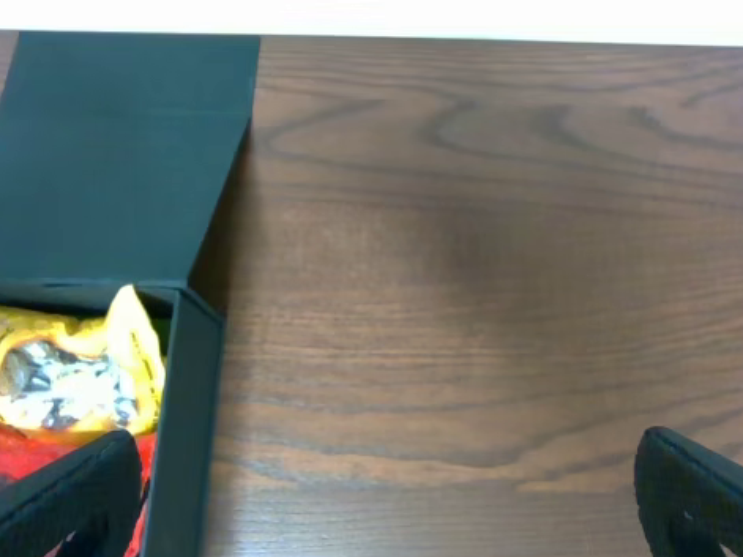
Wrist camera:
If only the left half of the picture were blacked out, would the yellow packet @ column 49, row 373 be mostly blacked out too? yes
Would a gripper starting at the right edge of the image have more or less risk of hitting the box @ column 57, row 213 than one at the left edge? less
